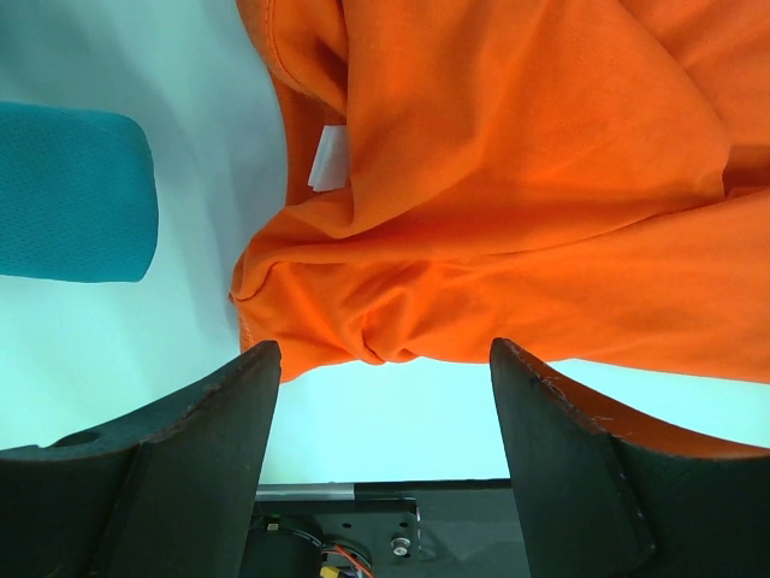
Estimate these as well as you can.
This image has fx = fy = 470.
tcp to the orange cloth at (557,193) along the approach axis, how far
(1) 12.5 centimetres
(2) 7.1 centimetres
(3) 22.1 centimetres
2
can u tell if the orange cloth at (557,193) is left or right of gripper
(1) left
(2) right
2
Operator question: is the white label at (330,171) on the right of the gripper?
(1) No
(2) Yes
1
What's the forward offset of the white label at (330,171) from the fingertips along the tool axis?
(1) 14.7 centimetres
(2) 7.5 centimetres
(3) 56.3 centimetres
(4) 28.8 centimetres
2
